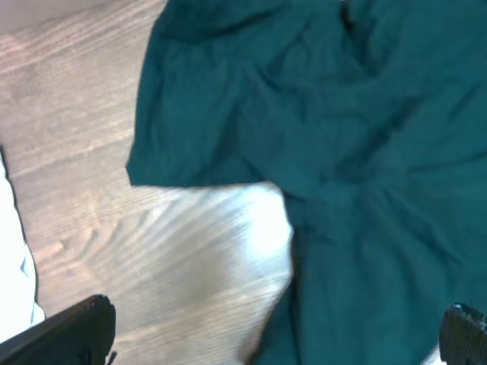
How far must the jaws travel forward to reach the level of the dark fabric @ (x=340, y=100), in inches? 13.2
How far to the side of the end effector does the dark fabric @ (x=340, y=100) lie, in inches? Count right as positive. 2.8
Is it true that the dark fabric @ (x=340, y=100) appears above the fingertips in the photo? yes
